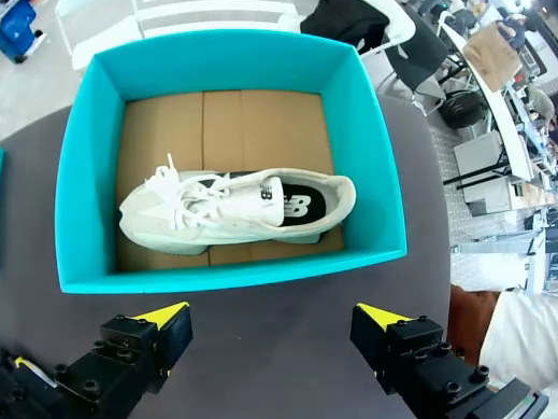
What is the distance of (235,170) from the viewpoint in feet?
1.081

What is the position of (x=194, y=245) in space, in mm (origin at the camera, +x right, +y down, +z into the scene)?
(-96, 39, 242)

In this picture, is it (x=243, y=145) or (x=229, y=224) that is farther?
(x=243, y=145)

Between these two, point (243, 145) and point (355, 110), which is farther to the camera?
point (243, 145)

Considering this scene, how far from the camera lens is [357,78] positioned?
0.269 meters

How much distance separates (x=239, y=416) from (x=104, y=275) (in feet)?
1.062

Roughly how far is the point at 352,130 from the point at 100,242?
37.8 cm

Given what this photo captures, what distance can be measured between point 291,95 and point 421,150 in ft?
1.067

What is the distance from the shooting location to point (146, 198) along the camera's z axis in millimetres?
231

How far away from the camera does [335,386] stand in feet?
1.032

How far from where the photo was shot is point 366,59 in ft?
4.897

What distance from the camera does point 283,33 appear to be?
23.5 cm

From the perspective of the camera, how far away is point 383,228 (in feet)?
0.847

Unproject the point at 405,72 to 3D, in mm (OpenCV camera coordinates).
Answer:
(690, -756, 927)

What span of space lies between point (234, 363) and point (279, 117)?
0.402 meters

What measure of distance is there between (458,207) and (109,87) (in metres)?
2.186

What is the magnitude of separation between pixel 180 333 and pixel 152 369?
2.9 cm

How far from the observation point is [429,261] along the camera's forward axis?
401 mm

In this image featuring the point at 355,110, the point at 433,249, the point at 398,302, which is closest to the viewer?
the point at 355,110

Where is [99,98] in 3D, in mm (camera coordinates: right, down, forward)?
(-240, -157, 207)

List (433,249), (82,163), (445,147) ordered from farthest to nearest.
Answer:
(445,147) > (433,249) > (82,163)

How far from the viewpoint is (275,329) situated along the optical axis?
12.24 inches

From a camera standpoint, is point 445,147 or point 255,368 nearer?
point 255,368
